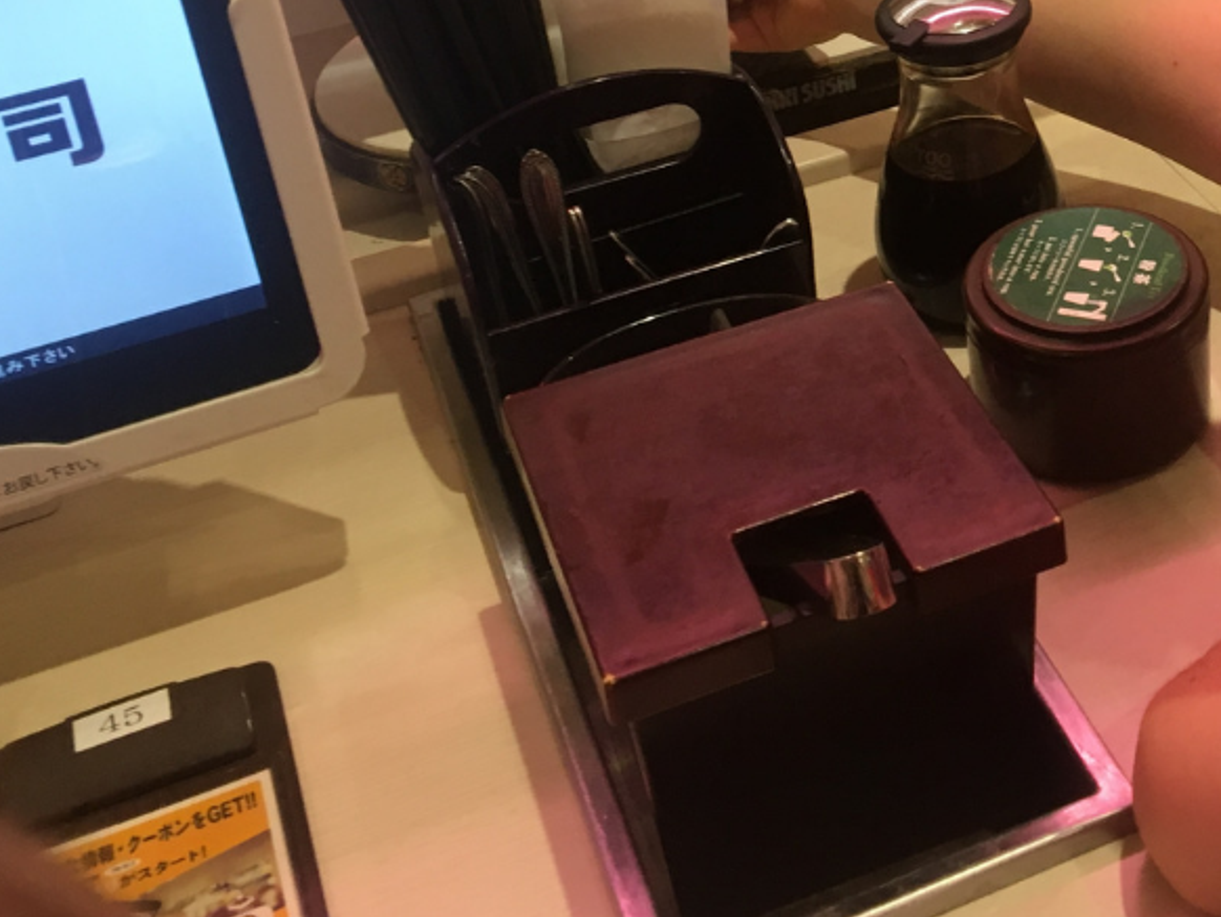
(1) The jar lid at pixel (1085, 269) is how far from the soy sauce bottle at pixel (953, 137)?
Solution: 93mm.
(2) What distance is the soy sauce bottle from the camera at?
Solution: 970mm.
